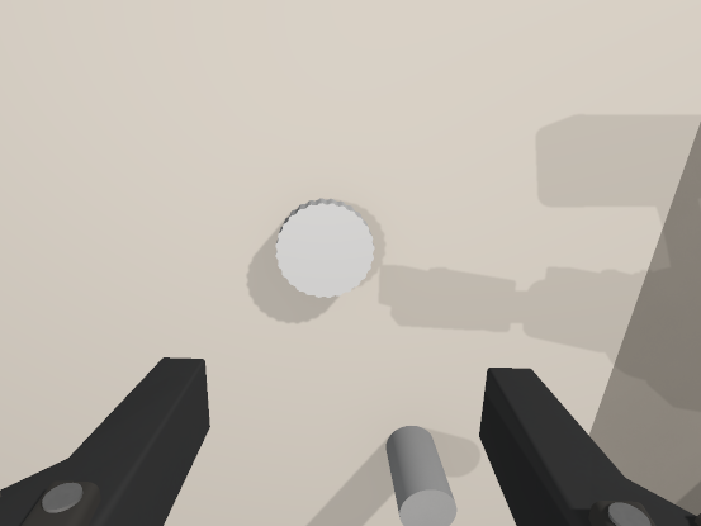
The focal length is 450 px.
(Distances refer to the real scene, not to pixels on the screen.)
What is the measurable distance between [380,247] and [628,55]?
131 millimetres

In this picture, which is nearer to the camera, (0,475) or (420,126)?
(420,126)

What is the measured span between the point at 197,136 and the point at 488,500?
0.25 metres

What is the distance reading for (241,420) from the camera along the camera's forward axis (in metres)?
0.23

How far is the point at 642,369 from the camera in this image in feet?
0.79

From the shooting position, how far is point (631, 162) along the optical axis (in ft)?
0.68

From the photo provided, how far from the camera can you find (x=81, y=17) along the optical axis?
174mm

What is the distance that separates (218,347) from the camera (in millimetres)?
221

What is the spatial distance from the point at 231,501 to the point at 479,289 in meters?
0.18

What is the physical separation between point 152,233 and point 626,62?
217 mm

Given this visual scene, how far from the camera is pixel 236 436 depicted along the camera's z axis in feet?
0.78

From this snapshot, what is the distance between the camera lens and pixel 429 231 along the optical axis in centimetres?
21.0

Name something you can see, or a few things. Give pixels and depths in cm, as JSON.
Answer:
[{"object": "cylinder", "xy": [420, 482], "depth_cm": 20.6}, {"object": "cap", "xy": [325, 249], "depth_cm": 19.7}]

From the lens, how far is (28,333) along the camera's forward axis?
0.21m

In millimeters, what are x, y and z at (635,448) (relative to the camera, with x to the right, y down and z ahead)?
(159, 103, 257)

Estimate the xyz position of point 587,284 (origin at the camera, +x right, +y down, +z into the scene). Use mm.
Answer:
(115, 10, 224)

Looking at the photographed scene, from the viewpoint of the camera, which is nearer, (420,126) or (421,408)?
(420,126)
